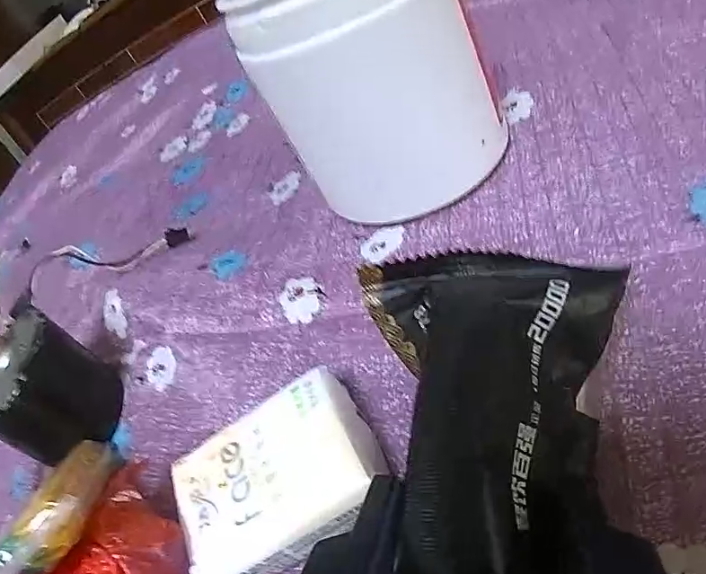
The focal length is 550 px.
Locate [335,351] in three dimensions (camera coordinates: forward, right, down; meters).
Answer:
(0.192, -0.006, 0.022)

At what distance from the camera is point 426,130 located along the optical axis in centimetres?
19.0

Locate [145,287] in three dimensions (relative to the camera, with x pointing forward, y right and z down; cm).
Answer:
(27.1, -10.8, -0.2)

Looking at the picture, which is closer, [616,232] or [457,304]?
[457,304]

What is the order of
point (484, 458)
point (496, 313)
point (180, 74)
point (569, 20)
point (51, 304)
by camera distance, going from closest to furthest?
point (484, 458) < point (496, 313) < point (569, 20) < point (51, 304) < point (180, 74)

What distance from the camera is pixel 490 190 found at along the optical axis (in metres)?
0.210

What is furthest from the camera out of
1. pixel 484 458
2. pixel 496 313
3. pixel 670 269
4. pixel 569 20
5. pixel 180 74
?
pixel 180 74

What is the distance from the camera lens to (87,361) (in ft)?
0.737

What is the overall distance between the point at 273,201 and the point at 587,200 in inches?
6.12

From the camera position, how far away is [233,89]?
0.412m

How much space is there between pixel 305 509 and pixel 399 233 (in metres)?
0.117

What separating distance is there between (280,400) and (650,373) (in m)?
0.108

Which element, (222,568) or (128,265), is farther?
(128,265)

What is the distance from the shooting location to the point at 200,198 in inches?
12.61

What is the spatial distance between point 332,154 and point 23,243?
15.42 inches

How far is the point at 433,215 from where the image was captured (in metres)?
0.214

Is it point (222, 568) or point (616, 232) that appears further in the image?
point (616, 232)

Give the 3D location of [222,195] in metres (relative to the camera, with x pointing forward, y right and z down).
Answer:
(0.309, -0.076, -0.053)

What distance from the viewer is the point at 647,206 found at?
0.170 metres

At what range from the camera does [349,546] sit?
0.301ft

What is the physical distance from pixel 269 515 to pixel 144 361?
0.414 ft

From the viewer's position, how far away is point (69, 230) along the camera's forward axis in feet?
1.324

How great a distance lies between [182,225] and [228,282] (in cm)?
8.3
